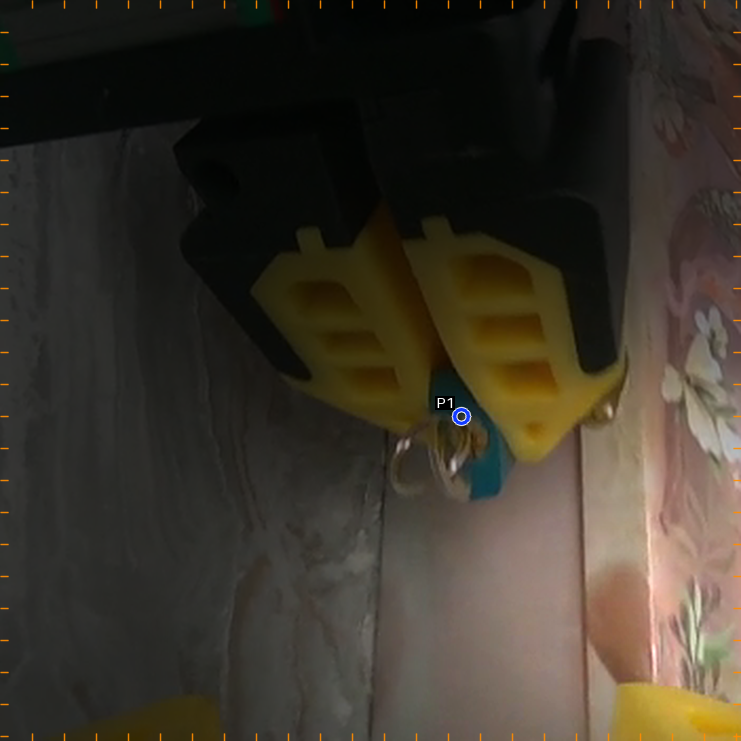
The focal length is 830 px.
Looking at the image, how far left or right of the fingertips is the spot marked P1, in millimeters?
8 mm right

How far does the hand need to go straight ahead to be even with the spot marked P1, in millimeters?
approximately 56 mm

